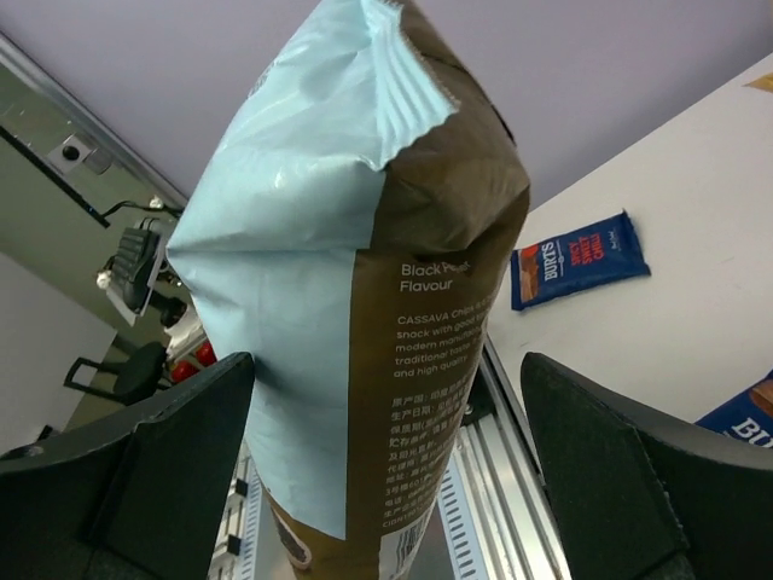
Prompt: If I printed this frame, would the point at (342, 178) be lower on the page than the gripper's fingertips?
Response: no

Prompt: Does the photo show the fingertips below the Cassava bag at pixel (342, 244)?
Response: yes

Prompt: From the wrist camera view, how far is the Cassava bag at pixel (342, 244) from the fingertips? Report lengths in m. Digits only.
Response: 0.052

